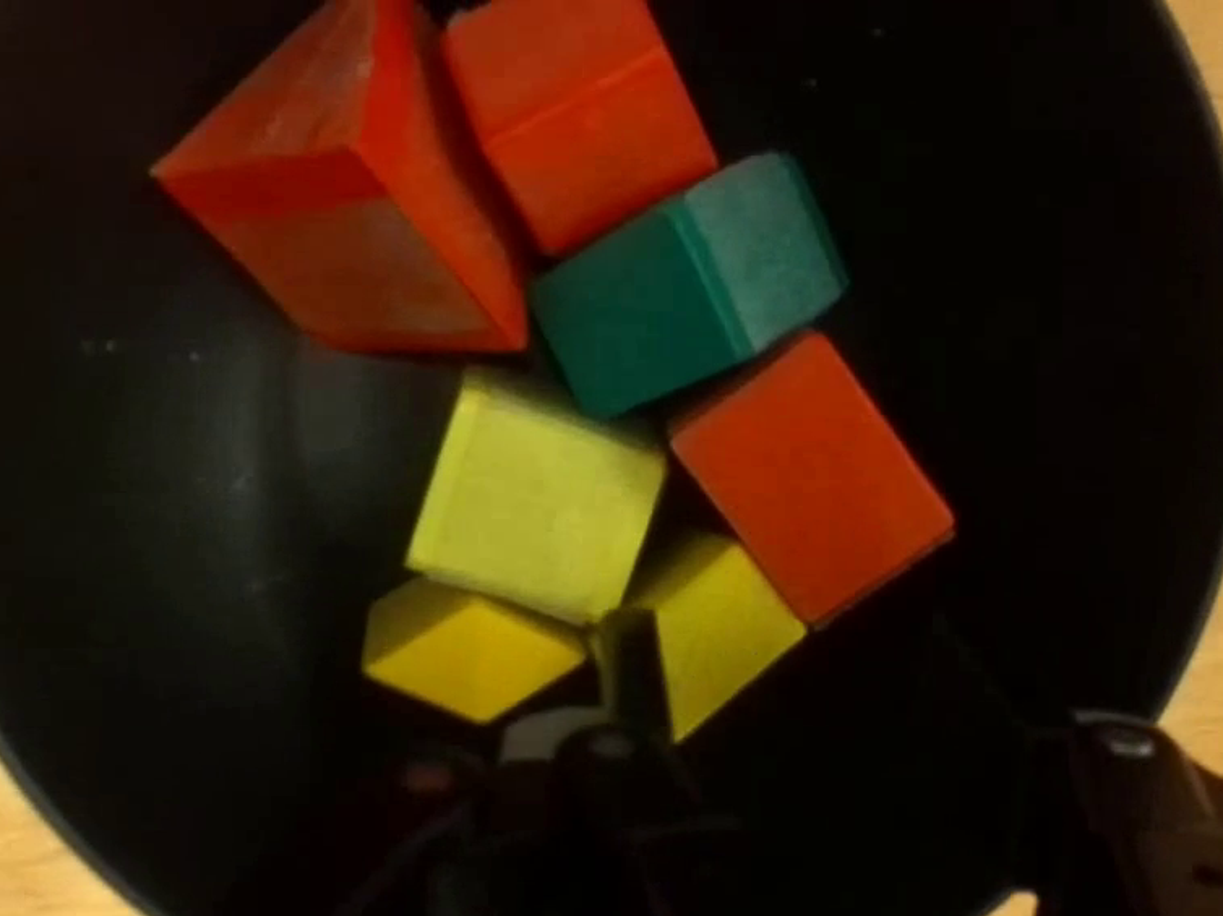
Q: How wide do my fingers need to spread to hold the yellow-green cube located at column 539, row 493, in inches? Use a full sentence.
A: To grasp the yellow-green cube located at column 539, row 493, the gripper must open about 1.3 inches.
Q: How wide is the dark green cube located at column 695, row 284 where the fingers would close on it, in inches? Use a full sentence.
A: A gripper closing on the dark green cube located at column 695, row 284 needs an opening of about 1.0 inches.
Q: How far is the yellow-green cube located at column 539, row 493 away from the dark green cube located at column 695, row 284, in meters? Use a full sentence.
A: The distance from the yellow-green cube located at column 539, row 493 to the dark green cube located at column 695, row 284 is 0.039 meters.
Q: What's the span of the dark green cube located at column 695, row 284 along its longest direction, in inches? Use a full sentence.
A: Along its longest axis, the dark green cube located at column 695, row 284 measures 1.7 inches.
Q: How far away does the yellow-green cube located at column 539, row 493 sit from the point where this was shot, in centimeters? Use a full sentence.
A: The estimated depth of the yellow-green cube located at column 539, row 493 from the camera is 17.9 centimeters.
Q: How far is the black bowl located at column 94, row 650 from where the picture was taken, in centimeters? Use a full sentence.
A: The black bowl located at column 94, row 650 is at a depth of 16.1 centimeters.
